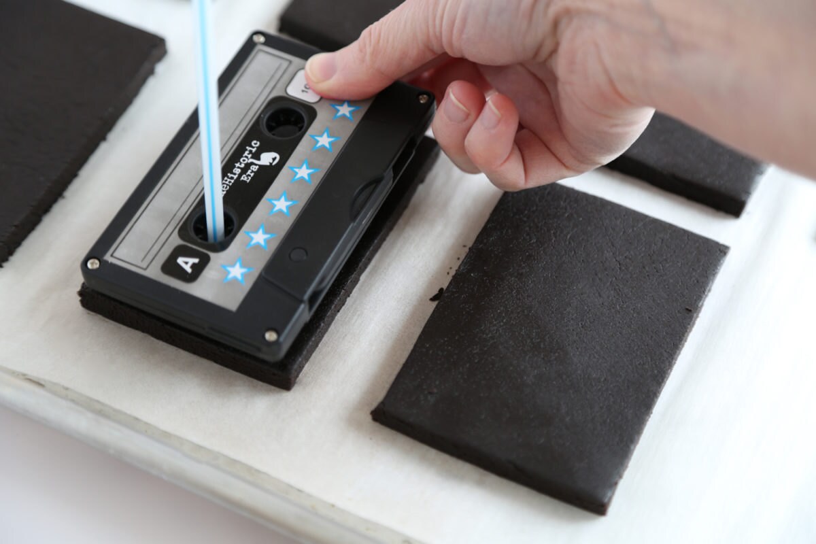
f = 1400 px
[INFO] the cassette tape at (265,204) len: 10 centimetres
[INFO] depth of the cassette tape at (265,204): 41 centimetres
